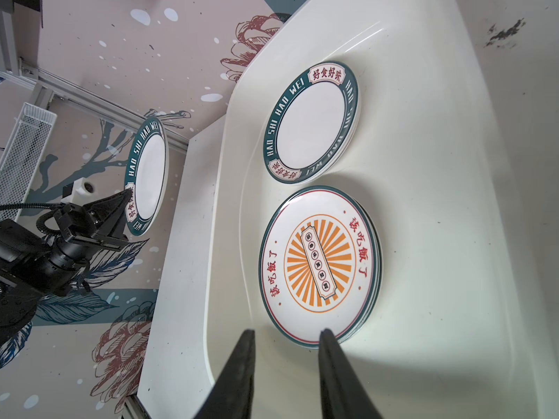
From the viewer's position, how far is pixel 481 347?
0.595ft

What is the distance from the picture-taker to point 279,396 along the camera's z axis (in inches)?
10.21

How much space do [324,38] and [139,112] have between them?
61.3cm

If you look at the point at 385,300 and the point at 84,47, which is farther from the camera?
the point at 84,47

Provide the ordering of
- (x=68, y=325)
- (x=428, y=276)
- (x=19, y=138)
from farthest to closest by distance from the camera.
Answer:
(x=68, y=325), (x=19, y=138), (x=428, y=276)

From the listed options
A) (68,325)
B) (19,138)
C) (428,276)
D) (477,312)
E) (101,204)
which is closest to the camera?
(477,312)

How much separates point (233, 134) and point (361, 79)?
218 millimetres

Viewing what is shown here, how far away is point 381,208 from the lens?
0.268 meters

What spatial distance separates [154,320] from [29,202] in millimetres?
403

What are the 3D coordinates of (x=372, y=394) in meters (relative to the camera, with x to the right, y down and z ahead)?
(0.091, 0.170, 0.230)

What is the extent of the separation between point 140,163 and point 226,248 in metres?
0.229

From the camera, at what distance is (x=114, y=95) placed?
25.79 inches

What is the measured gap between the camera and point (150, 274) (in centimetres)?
74.8

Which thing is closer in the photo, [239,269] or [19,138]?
[239,269]

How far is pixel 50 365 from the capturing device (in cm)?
58.5

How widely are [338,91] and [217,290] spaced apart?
0.314 m

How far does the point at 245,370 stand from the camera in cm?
7.4

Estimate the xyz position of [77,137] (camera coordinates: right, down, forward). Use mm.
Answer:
(-549, -184, 653)

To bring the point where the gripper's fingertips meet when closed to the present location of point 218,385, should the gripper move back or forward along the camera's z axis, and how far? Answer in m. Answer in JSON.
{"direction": "back", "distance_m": 0.028}

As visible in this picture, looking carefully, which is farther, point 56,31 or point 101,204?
point 56,31

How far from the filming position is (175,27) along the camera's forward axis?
0.449 metres

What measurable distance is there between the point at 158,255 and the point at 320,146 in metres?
0.660

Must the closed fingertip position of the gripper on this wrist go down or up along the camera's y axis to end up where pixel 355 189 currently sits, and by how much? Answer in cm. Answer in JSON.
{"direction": "up", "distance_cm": 7.3}

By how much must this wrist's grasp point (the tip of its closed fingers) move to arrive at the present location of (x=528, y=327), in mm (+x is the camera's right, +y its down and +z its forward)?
(119, 5, 17)

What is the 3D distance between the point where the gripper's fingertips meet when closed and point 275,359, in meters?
0.267

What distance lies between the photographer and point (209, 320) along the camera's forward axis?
317 mm

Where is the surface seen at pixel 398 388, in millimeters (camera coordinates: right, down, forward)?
(110, 156, 217)
